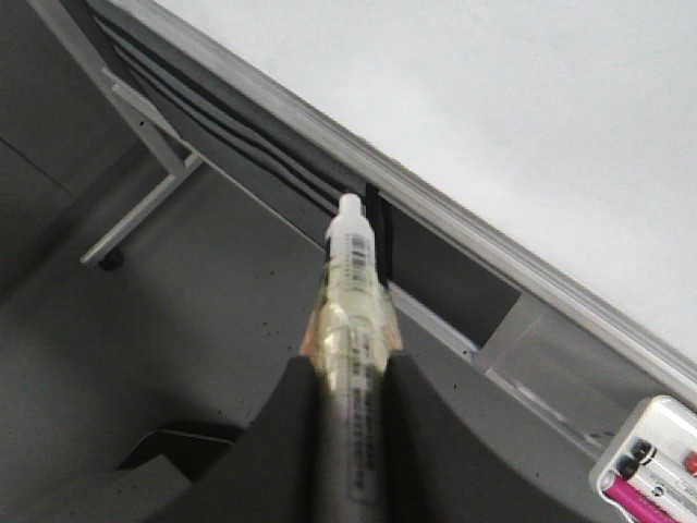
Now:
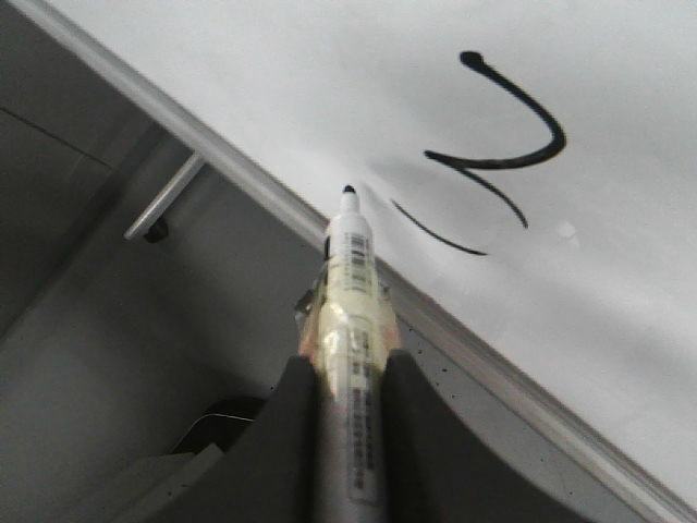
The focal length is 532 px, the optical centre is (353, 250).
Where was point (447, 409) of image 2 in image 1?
on the gripper
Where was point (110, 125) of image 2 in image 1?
[79, 153]
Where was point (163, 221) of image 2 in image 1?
[119, 251]
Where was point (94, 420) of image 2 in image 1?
[29, 448]
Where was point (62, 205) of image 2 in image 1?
[21, 227]
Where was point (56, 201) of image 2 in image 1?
[15, 222]
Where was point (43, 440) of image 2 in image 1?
out of view
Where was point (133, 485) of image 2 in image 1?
[77, 491]
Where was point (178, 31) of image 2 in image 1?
out of view
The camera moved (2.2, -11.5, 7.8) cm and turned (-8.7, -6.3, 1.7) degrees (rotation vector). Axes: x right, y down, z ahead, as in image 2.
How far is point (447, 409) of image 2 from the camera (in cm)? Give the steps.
Same point in image 1: it moves with the camera, so can't triangulate
Estimated depth ≈ 9.0 cm
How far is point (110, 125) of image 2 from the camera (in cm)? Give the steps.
Same point in image 1: (79, 153)
Lens distortion: small
Without the rotation = (79, 153) rotated by (8.7, 6.3, -1.7) degrees = (137, 81)
Shift in y = 81 - 125 = -44 px
Pixels from centre = 81 - 250 = -169 px
Depth = (focal length · move down - pixels from centre · move ahead) / shift = (532 · (-11.5) - (-169) · 7.8) / (-44) = (-6118 - (-1318.2)) / (-44) = -4799.8 / (-44) = 109.1 cm
